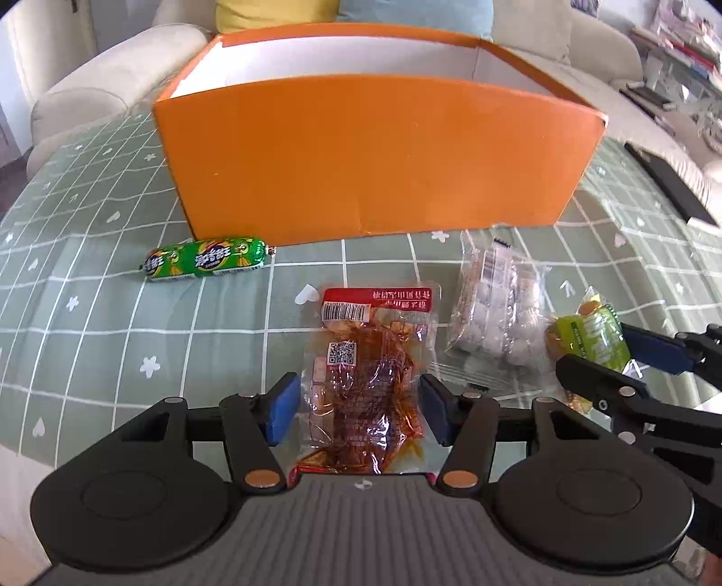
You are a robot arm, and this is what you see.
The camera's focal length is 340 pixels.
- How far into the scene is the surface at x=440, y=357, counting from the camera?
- 18.5 centimetres.
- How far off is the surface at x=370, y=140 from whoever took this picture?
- 16.9 centimetres.
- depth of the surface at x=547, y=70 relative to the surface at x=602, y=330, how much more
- 48.0 centimetres.
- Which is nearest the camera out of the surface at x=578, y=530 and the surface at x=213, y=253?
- The surface at x=578, y=530.
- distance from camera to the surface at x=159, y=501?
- 4.6 centimetres.
